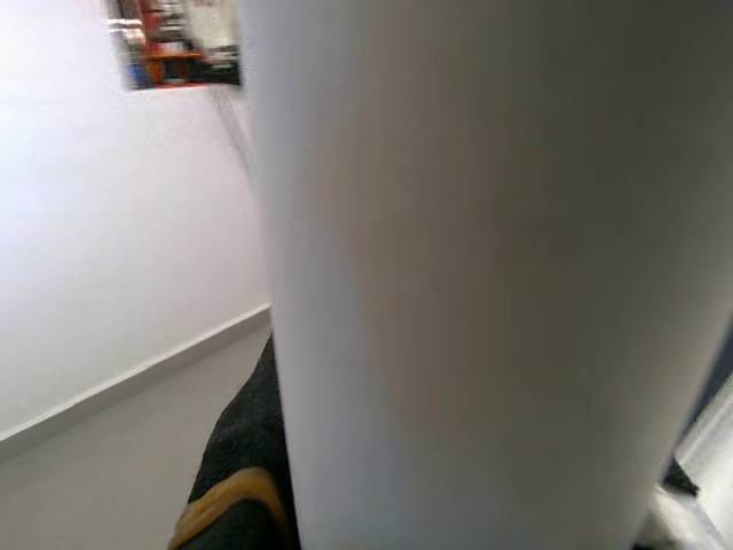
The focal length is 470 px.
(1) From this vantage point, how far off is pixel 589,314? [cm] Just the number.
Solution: 7.1
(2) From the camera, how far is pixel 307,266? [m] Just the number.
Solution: 0.079
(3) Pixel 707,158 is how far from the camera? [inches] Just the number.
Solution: 2.7
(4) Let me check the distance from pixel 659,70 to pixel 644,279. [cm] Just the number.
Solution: 3.0
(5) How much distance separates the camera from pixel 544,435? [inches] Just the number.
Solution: 3.2
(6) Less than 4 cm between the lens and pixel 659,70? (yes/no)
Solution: no
